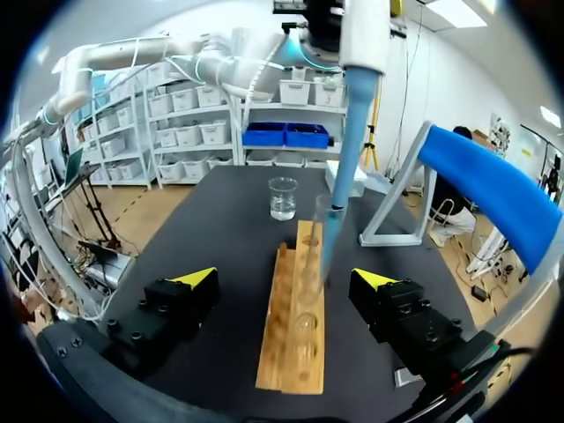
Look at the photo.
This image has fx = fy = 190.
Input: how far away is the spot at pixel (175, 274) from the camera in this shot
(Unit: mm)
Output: ~281 mm
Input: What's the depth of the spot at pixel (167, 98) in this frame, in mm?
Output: ~1511 mm
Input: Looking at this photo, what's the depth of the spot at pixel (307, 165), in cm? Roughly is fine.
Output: ~201 cm
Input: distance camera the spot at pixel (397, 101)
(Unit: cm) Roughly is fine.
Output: ~183 cm
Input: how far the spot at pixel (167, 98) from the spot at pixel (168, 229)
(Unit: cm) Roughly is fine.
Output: ~198 cm
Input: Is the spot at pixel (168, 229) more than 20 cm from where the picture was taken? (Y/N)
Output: Y
